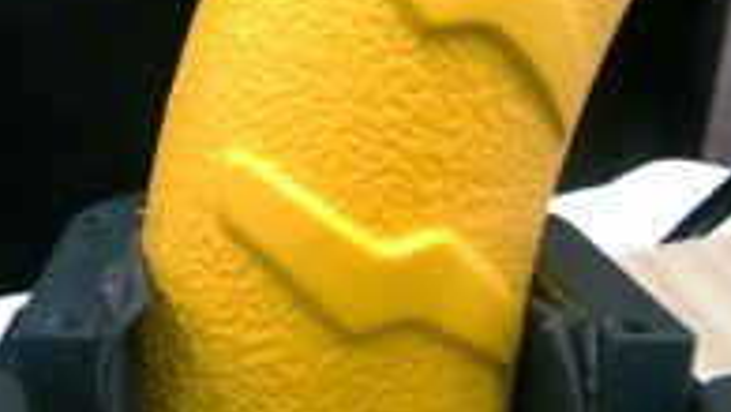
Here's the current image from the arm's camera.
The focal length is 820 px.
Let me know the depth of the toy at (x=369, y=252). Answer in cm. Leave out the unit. 7.4
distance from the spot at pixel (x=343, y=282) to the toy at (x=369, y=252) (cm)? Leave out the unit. 0.4
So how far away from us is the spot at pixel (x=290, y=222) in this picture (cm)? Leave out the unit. 7.3
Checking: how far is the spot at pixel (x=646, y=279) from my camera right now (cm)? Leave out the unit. 62.2
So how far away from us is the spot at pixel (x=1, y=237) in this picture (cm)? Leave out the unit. 129.3
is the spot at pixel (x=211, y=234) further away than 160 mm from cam No.
